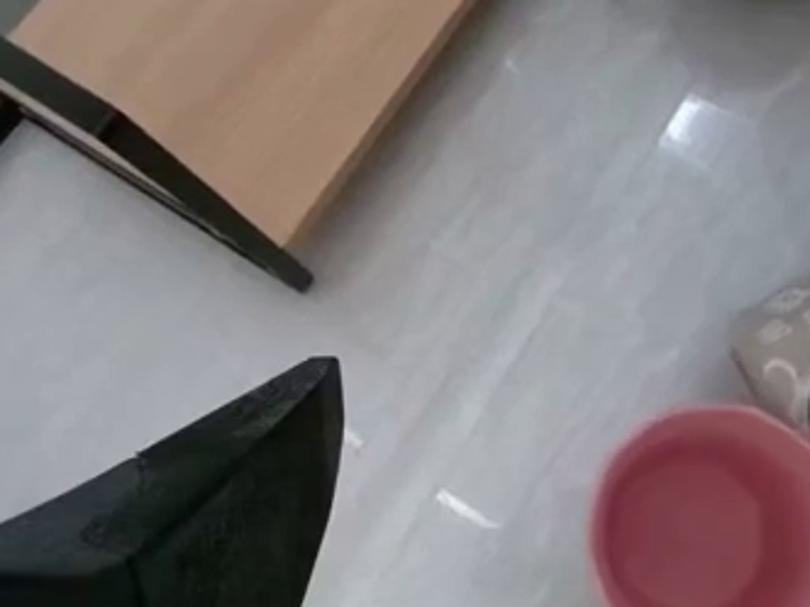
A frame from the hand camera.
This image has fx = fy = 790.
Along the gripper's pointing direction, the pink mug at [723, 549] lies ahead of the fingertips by 16.5 cm.
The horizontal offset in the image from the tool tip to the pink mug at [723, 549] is 7.7 cm to the right.
